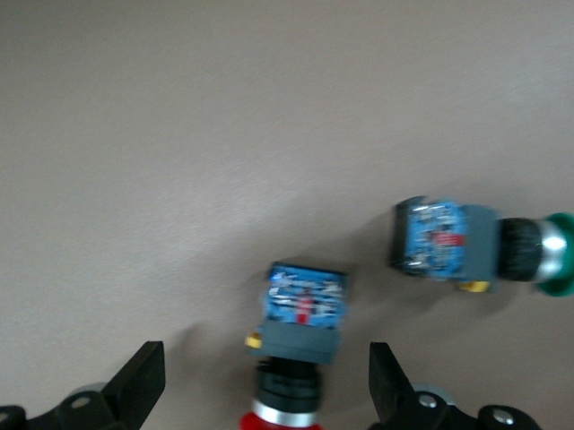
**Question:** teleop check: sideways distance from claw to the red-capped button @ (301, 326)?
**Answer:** 15 mm right

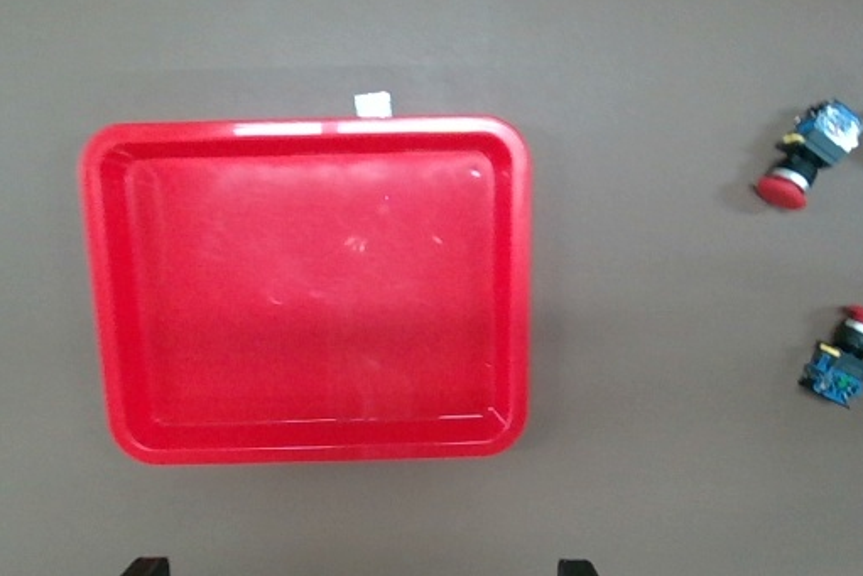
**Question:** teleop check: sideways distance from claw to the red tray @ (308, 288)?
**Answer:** 69 mm left

